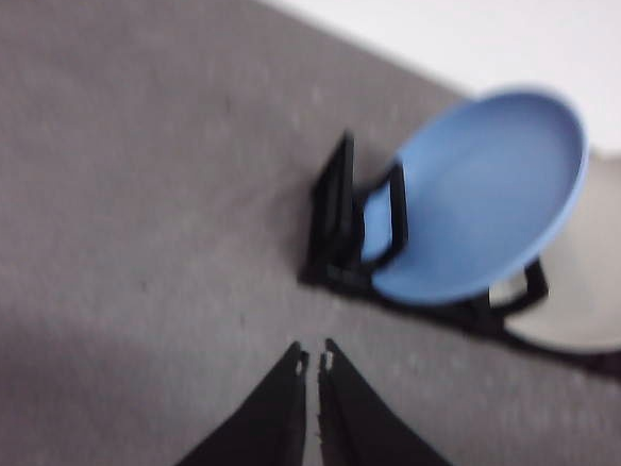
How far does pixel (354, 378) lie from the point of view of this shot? Roughly 10.4 centimetres
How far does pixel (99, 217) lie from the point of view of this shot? Roughly 36.3 centimetres
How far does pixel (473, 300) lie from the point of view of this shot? Roughly 43.2 centimetres
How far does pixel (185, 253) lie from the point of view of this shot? Roughly 37.3 centimetres
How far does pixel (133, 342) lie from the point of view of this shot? Roughly 31.5 centimetres
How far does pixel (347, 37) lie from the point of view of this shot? Roughly 72.7 centimetres
